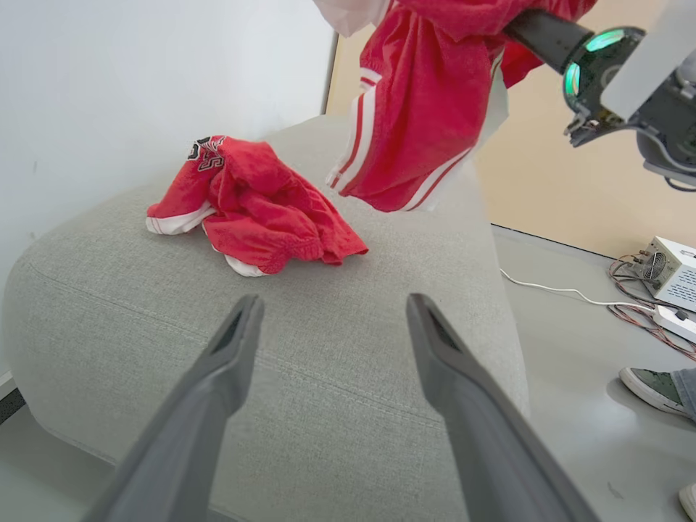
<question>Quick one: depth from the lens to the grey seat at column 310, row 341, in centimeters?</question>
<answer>30.1 centimeters.</answer>
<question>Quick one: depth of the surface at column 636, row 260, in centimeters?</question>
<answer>133.8 centimeters.</answer>
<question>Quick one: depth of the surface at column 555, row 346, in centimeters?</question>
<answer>90.1 centimeters.</answer>
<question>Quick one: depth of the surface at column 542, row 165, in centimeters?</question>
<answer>130.1 centimeters.</answer>
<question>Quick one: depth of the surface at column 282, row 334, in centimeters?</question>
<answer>30.0 centimeters.</answer>
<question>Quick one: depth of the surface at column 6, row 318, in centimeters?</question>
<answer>32.9 centimeters.</answer>
